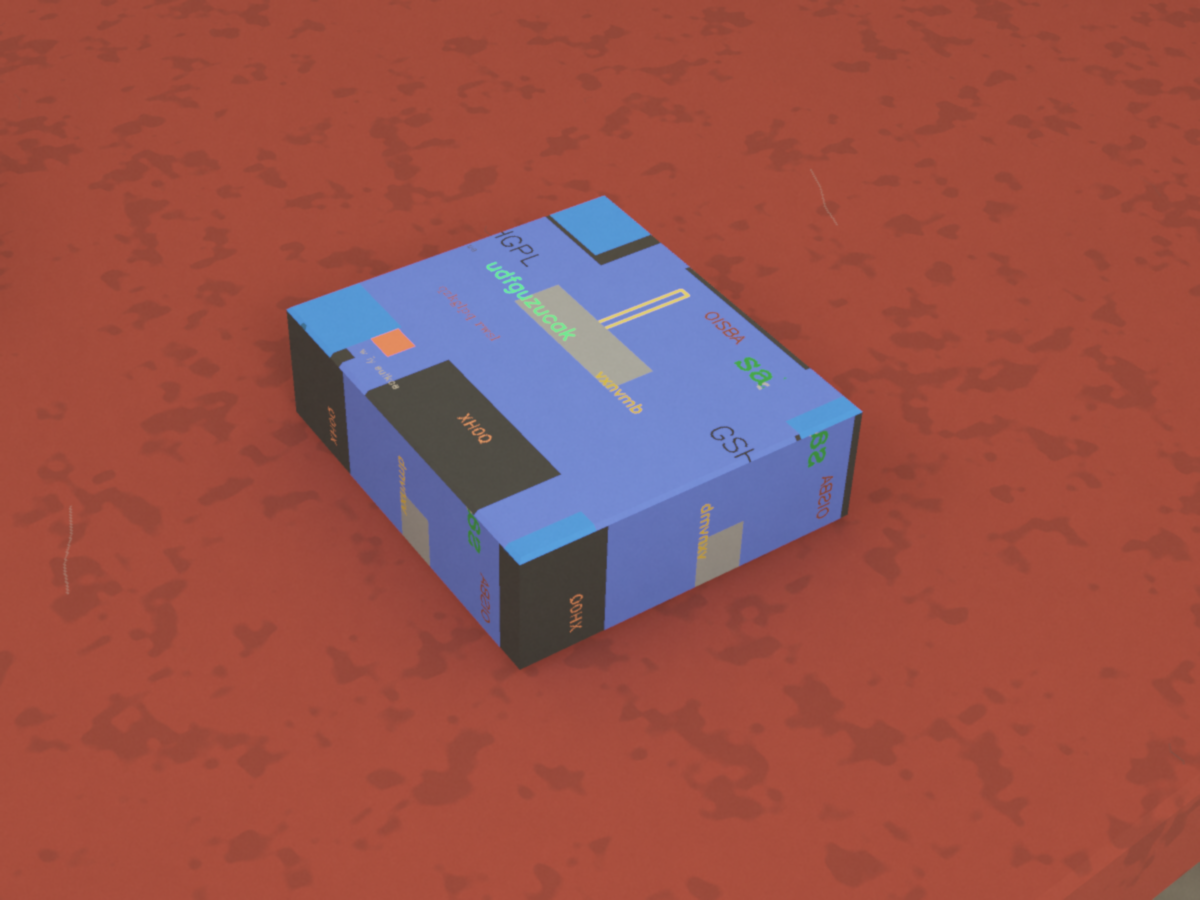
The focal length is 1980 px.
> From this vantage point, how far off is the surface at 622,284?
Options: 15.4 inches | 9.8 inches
15.4 inches
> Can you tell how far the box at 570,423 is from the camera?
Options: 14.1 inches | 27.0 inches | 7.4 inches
14.1 inches
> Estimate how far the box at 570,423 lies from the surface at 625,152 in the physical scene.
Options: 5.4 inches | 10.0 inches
5.4 inches
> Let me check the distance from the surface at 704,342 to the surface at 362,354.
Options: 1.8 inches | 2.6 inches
2.6 inches
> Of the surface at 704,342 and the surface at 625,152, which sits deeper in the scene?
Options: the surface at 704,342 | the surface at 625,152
the surface at 625,152
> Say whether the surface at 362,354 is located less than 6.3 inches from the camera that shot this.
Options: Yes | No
No
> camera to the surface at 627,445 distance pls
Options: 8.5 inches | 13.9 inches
13.9 inches
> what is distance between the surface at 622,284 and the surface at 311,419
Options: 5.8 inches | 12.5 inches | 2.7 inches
2.7 inches
